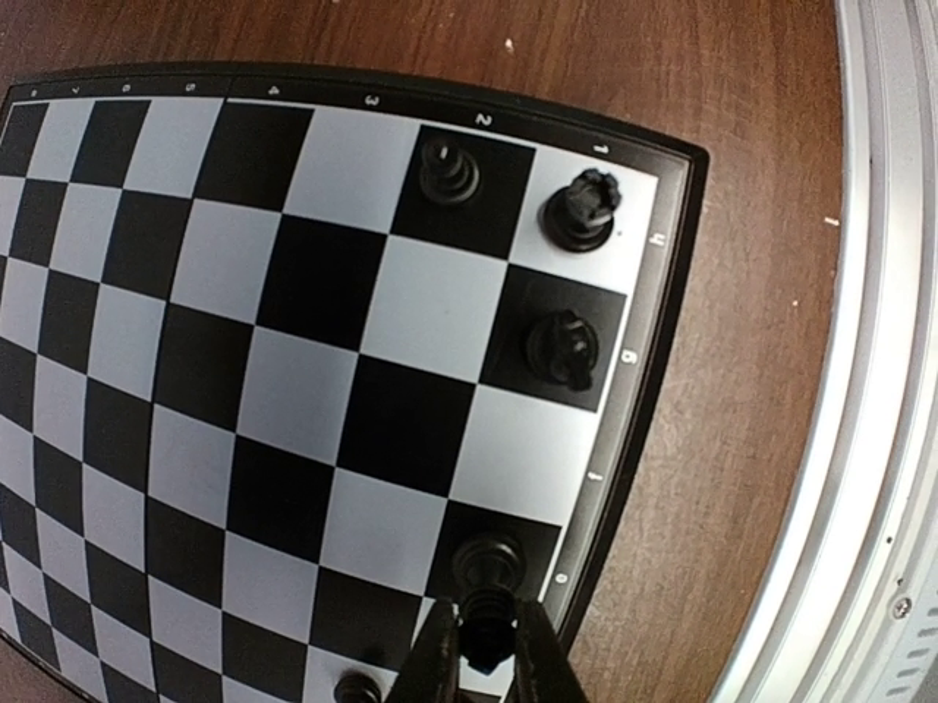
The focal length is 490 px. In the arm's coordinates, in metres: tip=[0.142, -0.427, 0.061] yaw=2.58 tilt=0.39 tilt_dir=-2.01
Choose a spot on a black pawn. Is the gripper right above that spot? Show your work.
Black pawn: at (447, 167)
Spot straight below the gripper: (488, 621)
Gap right in the picture: about -0.009 m
Gap up in the picture: about 0.096 m
Picture right, in the arm's axes = (cos(yaw), sin(yaw)) = (cos(2.58), sin(2.58)) = (-0.846, 0.533)
Picture up, in the arm's axes = (-sin(yaw), cos(yaw)) = (-0.533, -0.846)
Move = gap right * picture right + gap up * picture up = -0.009 * (-0.846, 0.533) + 0.096 * (-0.533, -0.846) = (-0.044, -0.086) m
Goal = tip + move = (0.142, -0.427) + (-0.044, -0.086) = (0.098, -0.513) m
Distance to move = sqrt((-0.044)^2 + (-0.086)^2) = 0.097 m
Lined up (within 0.02 m)? 0.097 >= 0.02, so no
